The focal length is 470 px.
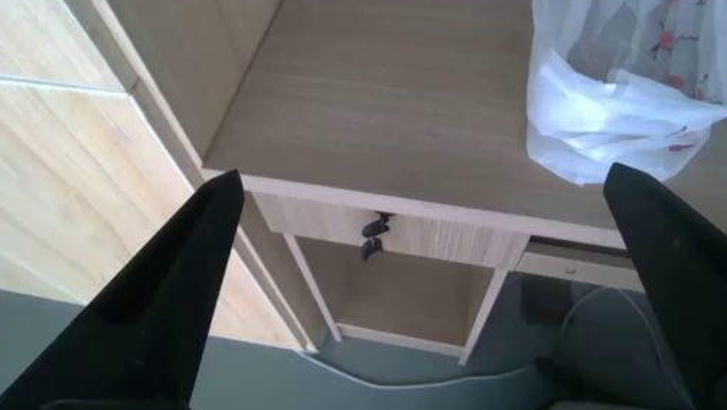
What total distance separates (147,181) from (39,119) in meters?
0.103

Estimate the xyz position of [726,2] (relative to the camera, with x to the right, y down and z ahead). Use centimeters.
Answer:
(32.8, -18.3, 42.3)

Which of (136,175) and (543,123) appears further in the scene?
(136,175)

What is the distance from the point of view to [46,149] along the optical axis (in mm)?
467

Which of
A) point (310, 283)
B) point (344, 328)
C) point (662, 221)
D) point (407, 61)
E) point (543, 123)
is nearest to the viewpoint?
point (662, 221)

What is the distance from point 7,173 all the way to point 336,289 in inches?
21.75

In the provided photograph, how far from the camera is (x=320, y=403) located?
40.37 inches

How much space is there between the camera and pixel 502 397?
1.006 m

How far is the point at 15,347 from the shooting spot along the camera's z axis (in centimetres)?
110.2

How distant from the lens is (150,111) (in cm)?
39.5

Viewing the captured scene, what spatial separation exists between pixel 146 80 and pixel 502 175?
31.2cm

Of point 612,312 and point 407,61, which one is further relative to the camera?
point 612,312

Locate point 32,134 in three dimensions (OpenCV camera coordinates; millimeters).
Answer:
(-302, -64, 448)

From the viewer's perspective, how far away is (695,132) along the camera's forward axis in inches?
15.15

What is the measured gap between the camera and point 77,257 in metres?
0.744

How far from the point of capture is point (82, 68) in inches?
13.90

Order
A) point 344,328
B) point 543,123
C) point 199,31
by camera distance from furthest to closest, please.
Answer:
point 344,328
point 199,31
point 543,123

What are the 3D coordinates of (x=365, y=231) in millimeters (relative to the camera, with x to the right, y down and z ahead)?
(3, 27, 479)

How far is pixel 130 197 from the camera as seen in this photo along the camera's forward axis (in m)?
0.521

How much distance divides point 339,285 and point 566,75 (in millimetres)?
662

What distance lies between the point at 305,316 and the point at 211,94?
547mm

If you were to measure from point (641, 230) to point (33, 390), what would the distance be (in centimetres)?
12.1

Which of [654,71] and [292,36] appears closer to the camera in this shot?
[654,71]
